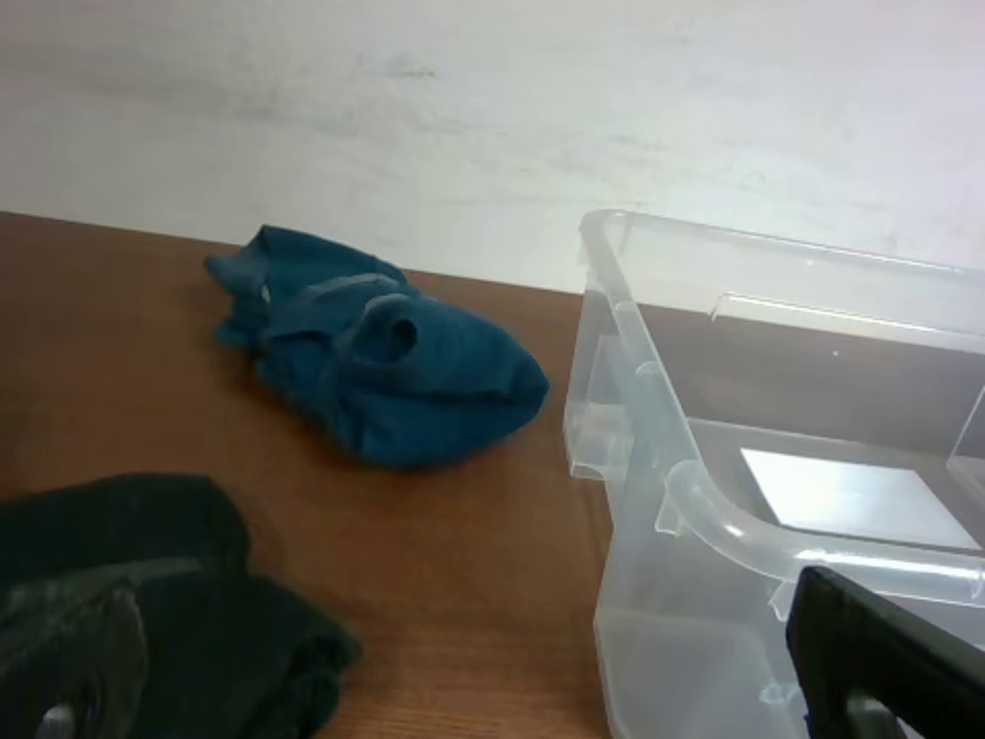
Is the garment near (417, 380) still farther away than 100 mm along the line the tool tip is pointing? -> Yes
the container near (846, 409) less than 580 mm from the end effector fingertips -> Yes
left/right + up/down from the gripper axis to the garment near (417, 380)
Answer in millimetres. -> 30 mm to the left and 91 mm down
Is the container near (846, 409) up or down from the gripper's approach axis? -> Down
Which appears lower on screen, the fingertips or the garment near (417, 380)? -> The fingertips
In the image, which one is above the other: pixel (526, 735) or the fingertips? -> The fingertips
